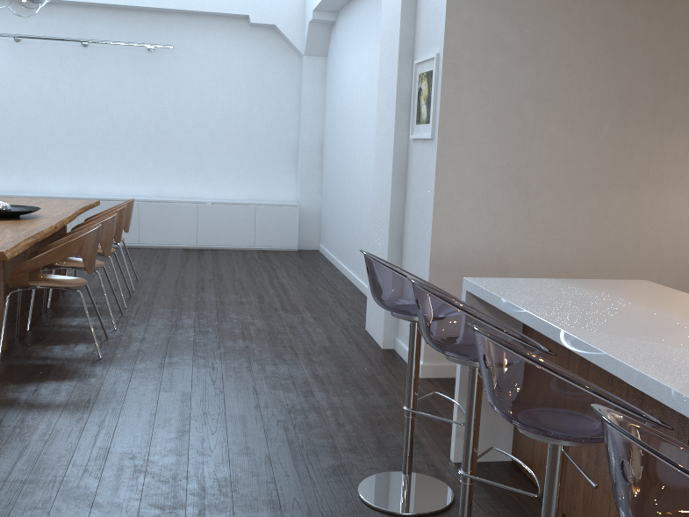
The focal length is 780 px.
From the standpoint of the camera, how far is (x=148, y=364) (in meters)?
4.90

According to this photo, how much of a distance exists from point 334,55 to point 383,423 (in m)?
6.56

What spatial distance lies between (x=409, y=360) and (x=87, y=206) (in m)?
5.11

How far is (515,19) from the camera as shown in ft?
15.2

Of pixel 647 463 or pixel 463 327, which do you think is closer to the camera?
pixel 647 463

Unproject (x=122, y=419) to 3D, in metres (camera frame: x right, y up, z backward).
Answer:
(-1.12, -0.81, -3.93)

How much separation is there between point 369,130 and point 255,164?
11.1 ft

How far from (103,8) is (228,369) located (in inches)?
269

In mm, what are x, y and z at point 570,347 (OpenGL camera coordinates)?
(716, -280, -2439)

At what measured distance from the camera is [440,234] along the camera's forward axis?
4759mm

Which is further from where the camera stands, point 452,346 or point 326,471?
point 326,471

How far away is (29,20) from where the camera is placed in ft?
32.4

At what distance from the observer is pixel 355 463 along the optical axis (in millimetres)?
3500

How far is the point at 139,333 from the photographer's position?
18.6 feet

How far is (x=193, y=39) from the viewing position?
33.7 ft

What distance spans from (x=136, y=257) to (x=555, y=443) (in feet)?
26.4

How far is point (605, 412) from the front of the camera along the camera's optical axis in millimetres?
1342

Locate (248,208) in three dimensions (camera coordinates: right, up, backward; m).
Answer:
(-1.25, 0.65, -10.24)

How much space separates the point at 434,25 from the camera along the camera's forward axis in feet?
15.7

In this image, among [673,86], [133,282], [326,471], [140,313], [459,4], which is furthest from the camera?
[133,282]

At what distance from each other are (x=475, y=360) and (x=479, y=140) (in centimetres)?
265

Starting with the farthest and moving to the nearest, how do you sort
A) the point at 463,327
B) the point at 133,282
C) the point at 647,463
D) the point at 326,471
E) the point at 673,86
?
the point at 133,282 > the point at 673,86 > the point at 326,471 > the point at 463,327 > the point at 647,463

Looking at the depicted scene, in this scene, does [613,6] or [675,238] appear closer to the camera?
[613,6]
